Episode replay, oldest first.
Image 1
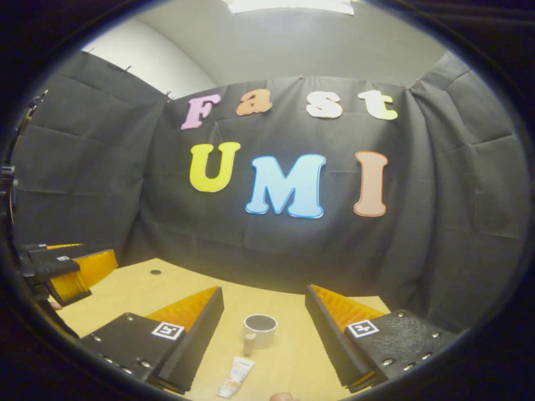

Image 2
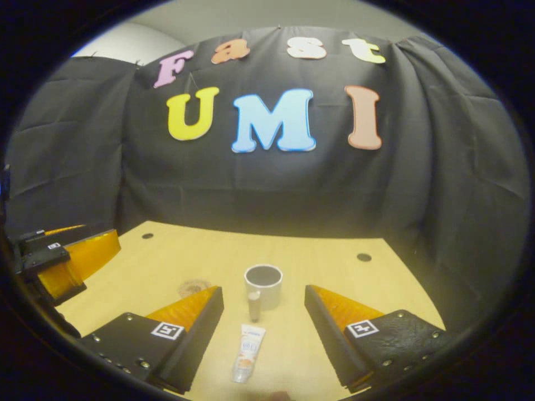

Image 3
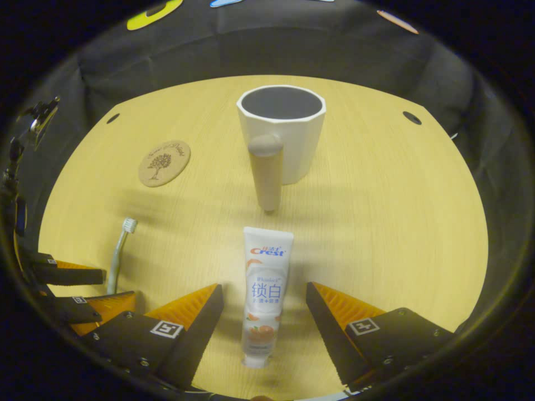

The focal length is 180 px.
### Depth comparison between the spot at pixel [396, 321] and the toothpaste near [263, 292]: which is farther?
The toothpaste near [263, 292]

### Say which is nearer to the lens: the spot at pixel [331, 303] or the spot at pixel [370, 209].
The spot at pixel [331, 303]

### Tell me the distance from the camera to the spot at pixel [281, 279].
0.126 meters

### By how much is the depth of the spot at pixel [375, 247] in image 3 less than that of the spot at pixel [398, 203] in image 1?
0.442 meters

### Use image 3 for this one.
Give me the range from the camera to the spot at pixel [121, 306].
0.106 meters

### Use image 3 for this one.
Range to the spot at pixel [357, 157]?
0.220 meters

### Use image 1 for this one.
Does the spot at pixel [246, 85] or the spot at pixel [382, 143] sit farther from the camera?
The spot at pixel [246, 85]

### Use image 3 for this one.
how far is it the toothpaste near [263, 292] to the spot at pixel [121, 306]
0.148 meters

